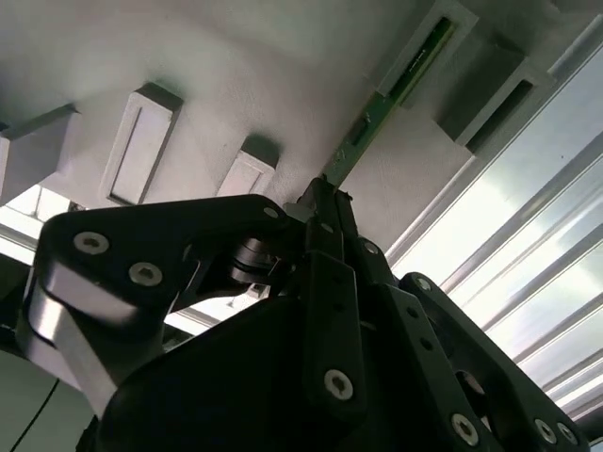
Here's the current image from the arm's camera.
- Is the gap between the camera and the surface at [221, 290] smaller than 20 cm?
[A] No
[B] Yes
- B
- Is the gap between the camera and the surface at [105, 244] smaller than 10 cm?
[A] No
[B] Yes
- B
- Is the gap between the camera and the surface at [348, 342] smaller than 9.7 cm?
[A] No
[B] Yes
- B
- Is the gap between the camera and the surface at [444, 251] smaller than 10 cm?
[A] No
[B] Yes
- A
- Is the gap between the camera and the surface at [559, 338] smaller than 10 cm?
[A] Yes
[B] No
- B
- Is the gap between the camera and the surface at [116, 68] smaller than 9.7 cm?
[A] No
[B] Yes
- A
